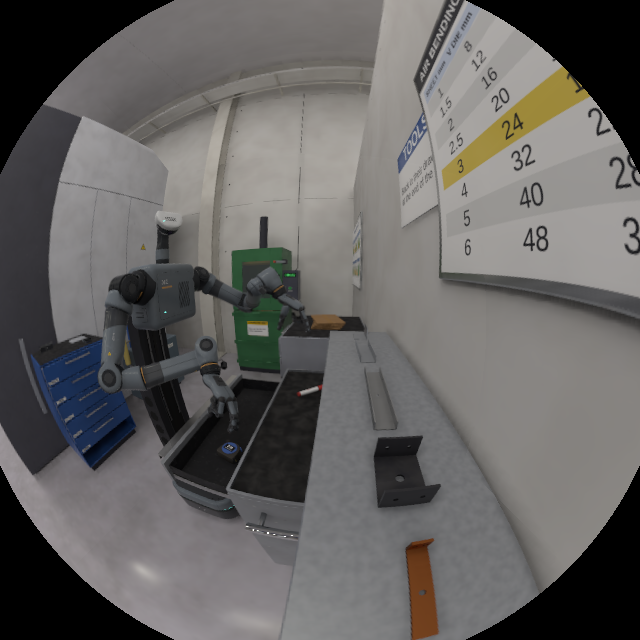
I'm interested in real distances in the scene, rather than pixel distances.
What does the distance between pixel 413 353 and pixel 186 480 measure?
79.0cm

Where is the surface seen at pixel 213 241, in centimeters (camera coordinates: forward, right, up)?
(318.6, -184.9, 136.3)

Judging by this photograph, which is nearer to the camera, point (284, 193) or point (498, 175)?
point (498, 175)

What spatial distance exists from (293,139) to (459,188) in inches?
150.05

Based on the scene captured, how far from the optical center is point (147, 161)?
62.83 inches

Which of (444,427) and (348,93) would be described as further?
(348,93)

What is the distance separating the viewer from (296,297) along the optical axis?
2.68m

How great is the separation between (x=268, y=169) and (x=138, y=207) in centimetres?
214.3

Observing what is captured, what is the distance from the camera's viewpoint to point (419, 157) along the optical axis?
433 millimetres

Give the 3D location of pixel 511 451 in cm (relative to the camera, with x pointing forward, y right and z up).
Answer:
(15.5, 24.9, -17.1)

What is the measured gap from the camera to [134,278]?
1.610ft

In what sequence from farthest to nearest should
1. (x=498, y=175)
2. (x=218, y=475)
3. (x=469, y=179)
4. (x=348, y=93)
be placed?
(x=348, y=93)
(x=218, y=475)
(x=469, y=179)
(x=498, y=175)

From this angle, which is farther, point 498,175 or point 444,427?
point 444,427

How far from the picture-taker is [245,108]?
8.287 feet

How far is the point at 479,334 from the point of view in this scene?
0.28 metres

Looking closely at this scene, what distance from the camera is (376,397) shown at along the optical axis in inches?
17.53

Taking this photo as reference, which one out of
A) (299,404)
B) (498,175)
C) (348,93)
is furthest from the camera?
(348,93)

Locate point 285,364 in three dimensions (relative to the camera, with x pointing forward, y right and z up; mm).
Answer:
(1432, -239, -308)

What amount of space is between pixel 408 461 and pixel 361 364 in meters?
0.38

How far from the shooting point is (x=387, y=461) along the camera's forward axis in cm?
26.1

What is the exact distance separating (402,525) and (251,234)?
3.62m

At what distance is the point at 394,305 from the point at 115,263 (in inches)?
112.52

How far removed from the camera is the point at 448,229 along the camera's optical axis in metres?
0.35
